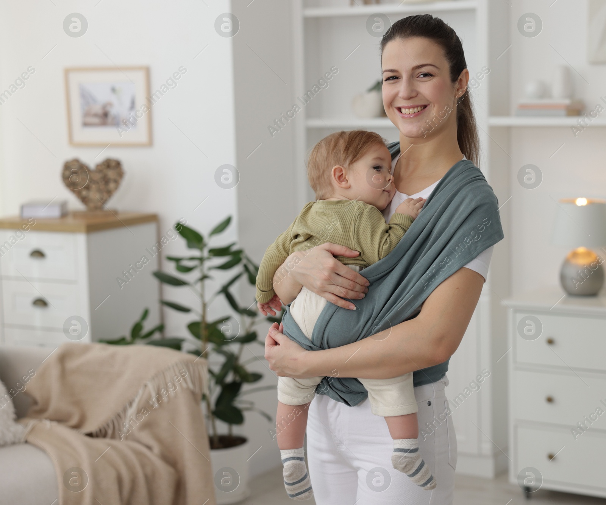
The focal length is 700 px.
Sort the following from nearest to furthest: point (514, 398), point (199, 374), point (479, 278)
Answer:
point (479, 278) → point (199, 374) → point (514, 398)

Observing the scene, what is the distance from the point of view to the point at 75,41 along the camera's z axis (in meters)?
3.37

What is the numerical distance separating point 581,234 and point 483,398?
2.82 ft

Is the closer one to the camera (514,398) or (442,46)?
(442,46)

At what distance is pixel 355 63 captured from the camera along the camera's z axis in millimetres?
3490

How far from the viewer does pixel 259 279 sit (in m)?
1.49

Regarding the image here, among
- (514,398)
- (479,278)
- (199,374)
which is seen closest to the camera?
(479,278)

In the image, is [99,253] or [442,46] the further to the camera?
[99,253]

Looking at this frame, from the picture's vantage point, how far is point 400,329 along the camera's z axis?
47.7 inches

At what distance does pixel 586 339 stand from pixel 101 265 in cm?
206

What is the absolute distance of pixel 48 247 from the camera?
307cm

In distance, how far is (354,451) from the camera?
4.36 feet

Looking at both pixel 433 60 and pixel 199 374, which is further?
pixel 199 374

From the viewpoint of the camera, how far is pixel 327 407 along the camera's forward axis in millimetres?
1366

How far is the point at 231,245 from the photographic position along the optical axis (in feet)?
9.60

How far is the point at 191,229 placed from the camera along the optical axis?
292 cm

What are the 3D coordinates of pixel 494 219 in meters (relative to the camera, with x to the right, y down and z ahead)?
(0.33, -0.06, 1.20)

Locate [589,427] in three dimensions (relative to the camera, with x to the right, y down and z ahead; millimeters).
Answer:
(1158, 711, 2828)

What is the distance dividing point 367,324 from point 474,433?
2.16 meters

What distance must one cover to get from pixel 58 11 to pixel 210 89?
0.93 meters

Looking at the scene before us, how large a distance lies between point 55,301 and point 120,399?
847mm

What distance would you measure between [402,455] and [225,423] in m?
2.10

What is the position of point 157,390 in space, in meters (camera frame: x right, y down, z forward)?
(-0.50, 0.47, 2.39)
